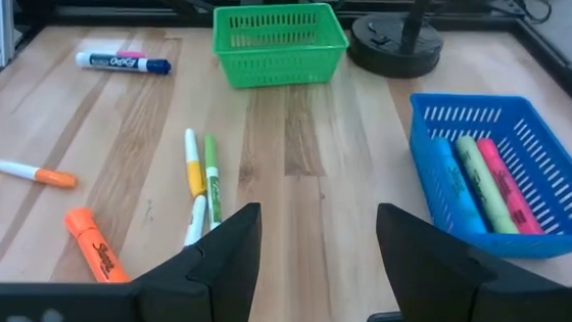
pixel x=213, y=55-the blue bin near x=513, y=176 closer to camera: The blue bin near x=513, y=176
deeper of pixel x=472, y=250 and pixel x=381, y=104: Pixel x=381, y=104
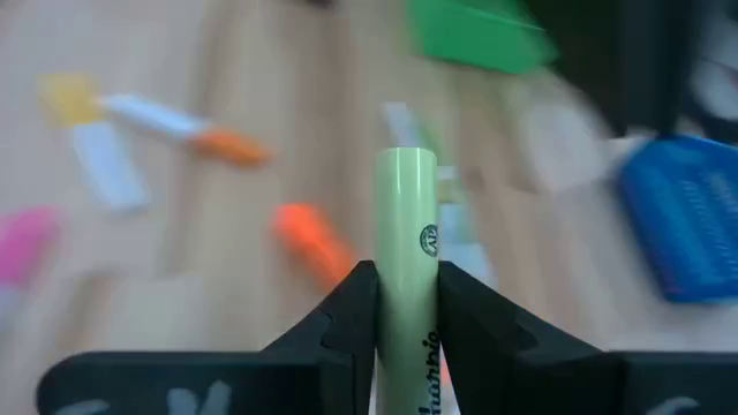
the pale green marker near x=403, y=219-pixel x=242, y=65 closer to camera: The pale green marker near x=403, y=219
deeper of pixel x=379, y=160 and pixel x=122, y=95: Pixel x=122, y=95
